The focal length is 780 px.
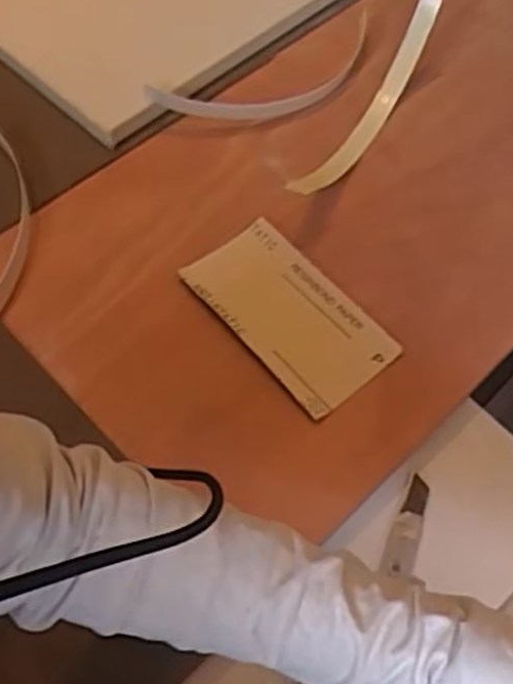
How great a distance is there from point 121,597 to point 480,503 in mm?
358

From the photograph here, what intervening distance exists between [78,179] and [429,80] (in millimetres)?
396

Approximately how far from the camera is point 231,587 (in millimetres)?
377

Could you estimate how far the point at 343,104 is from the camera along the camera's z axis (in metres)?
0.803

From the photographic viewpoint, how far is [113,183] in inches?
29.97

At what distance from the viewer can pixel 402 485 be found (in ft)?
2.095

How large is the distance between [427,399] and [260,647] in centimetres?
30.6

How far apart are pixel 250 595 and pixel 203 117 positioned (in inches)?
21.05

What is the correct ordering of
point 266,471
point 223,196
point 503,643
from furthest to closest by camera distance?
point 223,196 → point 266,471 → point 503,643

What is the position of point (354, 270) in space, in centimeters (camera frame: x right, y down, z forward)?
(9.0, -6.6, 71.0)

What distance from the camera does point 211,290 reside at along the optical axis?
69.2 cm

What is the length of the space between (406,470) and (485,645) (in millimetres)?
280

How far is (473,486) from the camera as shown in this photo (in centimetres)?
64.5

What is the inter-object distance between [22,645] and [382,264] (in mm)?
432

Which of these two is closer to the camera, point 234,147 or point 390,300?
point 390,300

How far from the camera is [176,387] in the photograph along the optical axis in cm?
64.6

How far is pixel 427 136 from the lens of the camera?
2.576 ft

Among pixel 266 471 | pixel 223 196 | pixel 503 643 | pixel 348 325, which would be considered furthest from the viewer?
pixel 223 196

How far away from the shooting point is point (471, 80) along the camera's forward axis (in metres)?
0.847

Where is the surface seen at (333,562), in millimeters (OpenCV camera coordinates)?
(39, 108, 387)

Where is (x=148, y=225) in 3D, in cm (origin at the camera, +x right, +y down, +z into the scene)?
(-10.2, -11.2, 74.2)

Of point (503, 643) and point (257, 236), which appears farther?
point (257, 236)

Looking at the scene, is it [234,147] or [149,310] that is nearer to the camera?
[149,310]
